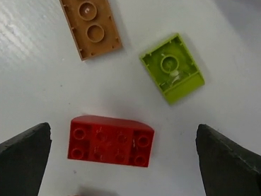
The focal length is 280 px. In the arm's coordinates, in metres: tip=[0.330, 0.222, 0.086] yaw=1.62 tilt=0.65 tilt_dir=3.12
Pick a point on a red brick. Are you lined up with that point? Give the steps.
Red brick: pixel (110, 140)
Going straight down, the gripper lands at: (121, 97)
Gap right in the image ≈ -0.008 m
Gap up in the image ≈ -0.030 m
Image right, in the arm's axes = (cos(yaw), sin(yaw)) = (cos(1.62), sin(1.62)) = (-0.049, 0.999)
Image up, in the arm's axes = (-sin(yaw), cos(yaw)) = (-0.999, -0.049)
Move = gap right × image right + gap up × image up = -0.008 × (-0.049, 0.999) + (-0.030) × (-0.999, -0.049) = (0.030, -0.007) m
Goal = tip + move = (0.330, 0.222) + (0.030, -0.007) = (0.360, 0.215) m
Distance to move = √(0.030² + (-0.007)²) = 0.031 m
Lined up (within 0.02 m)? 0.031 ≥ 0.02, so no
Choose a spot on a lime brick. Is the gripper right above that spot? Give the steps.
Lime brick: pixel (172, 67)
Going straight down, the gripper lands at: (121, 97)
Gap right in the image ≈ 0.037 m
Gap up in the image ≈ 0.025 m
Image right, in the arm's axes = (cos(yaw), sin(yaw)) = (cos(1.62), sin(1.62)) = (-0.049, 0.999)
Image up, in the arm's axes = (-sin(yaw), cos(yaw)) = (-0.999, -0.049)
Move = gap right × image right + gap up × image up = 0.037 × (-0.049, 0.999) + 0.025 × (-0.999, -0.049) = (-0.027, 0.036) m
Goal = tip + move = (0.330, 0.222) + (-0.027, 0.036) = (0.303, 0.258) m
Distance to move = √((-0.027)² + 0.036²) = 0.045 m
Lined up (within 0.02 m)? 0.045 ≥ 0.02, so no
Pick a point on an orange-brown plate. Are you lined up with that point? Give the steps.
Orange-brown plate: pixel (86, 8)
Going straight down, the gripper lands at: (121, 97)
Gap right in the image ≈ -0.024 m
Gap up in the image ≈ 0.067 m
Image right, in the arm's axes = (cos(yaw), sin(yaw)) = (cos(1.62), sin(1.62)) = (-0.049, 0.999)
Image up, in the arm's axes = (-sin(yaw), cos(yaw)) = (-0.999, -0.049)
Move = gap right × image right + gap up × image up = -0.024 × (-0.049, 0.999) + 0.067 × (-0.999, -0.049) = (-0.066, -0.027) m
Goal = tip + move = (0.330, 0.222) + (-0.066, -0.027) = (0.264, 0.195) m
Distance to move = √((-0.066)² + (-0.027)²) = 0.071 m
Lined up (within 0.02 m)? 0.071 ≥ 0.02, so no
